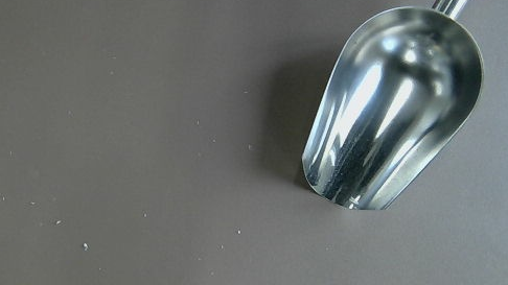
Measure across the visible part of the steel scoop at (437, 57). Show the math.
True span ≈ 8.9 cm
Endpoints: (364, 21), (481, 80)
Span in the image = √((481 - 364)² + (80 - 21)²) = 131 px
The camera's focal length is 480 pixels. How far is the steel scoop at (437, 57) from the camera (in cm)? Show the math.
Distance from the camera = focal length × true span / span in the image = 480 × 8.9 / 131 = 32.6 cm
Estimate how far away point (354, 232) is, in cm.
35.8
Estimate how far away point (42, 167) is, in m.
0.367
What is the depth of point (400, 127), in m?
0.344
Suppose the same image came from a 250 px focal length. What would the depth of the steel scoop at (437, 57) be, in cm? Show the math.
Distance from the camera = focal length × true span / span in the image = 250 × 8.9 / 131 = 17.0 cm
